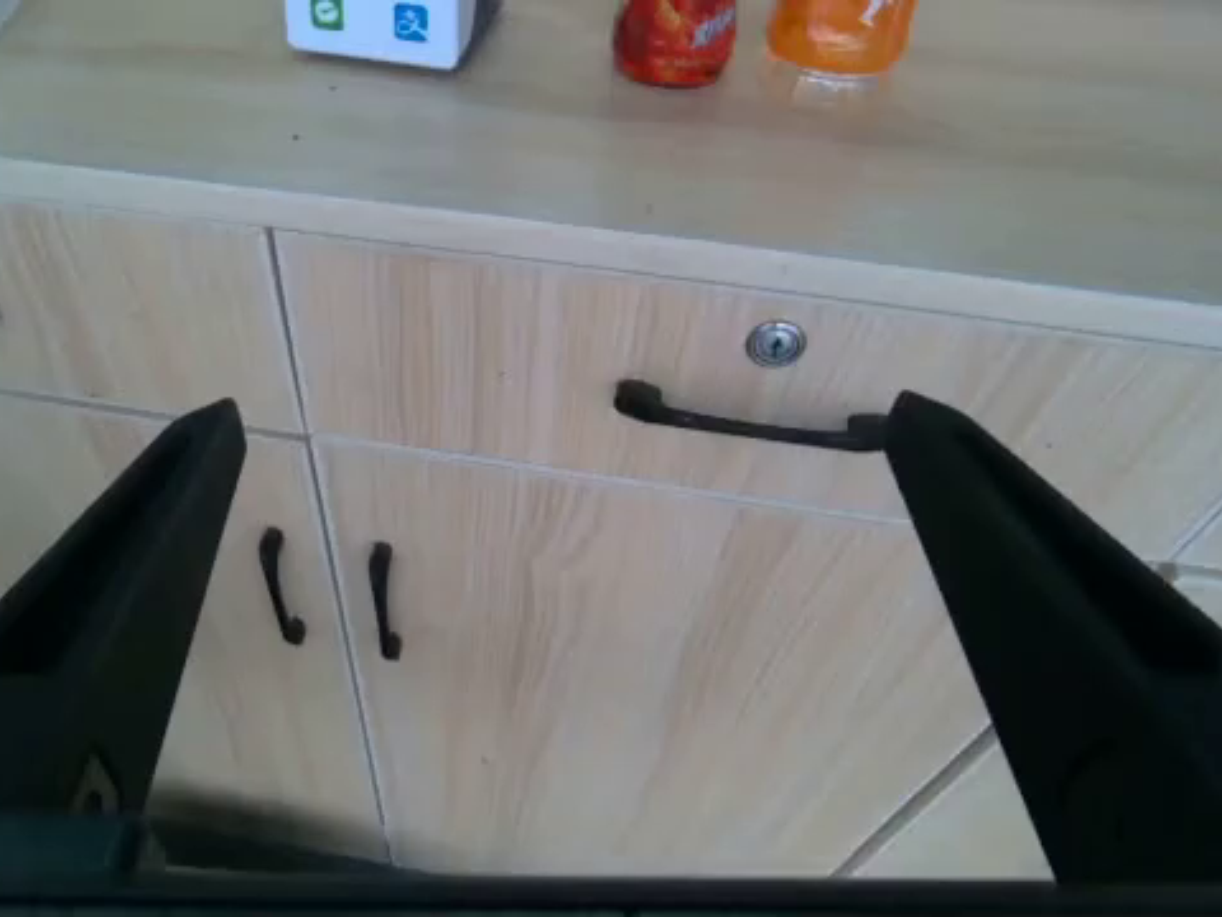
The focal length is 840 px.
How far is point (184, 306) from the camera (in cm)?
40.7
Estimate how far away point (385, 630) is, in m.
0.589
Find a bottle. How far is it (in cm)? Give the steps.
Position in the image: (696, 49)
Opposite edges: (614, 43), (734, 43)
Apparent span = 734 - 614 = 120 px
Actual span ≈ 5.7 cm
Depth = focal length · actual span / apparent span = 840 · 5.7 / 120 = 39.9 cm
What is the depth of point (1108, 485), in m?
0.423
